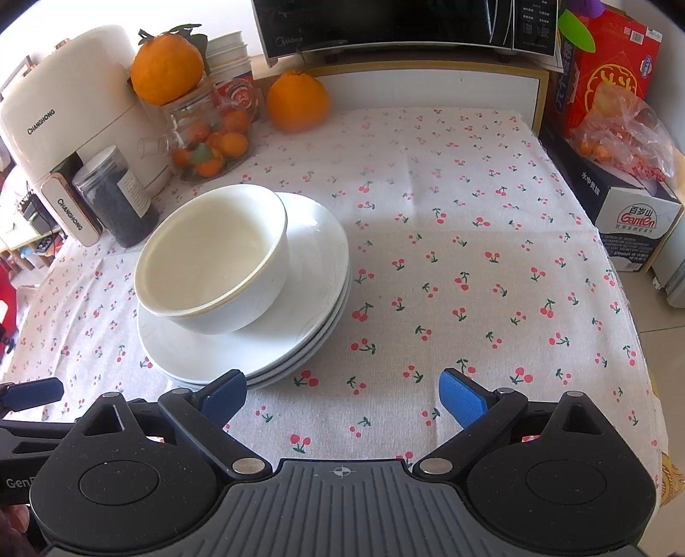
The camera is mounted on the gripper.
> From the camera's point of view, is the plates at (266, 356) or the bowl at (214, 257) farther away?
The bowl is the more distant one.
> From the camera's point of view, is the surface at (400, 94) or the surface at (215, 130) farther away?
The surface at (400, 94) is the more distant one.
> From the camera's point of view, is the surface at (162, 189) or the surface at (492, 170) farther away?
The surface at (162, 189) is the more distant one.
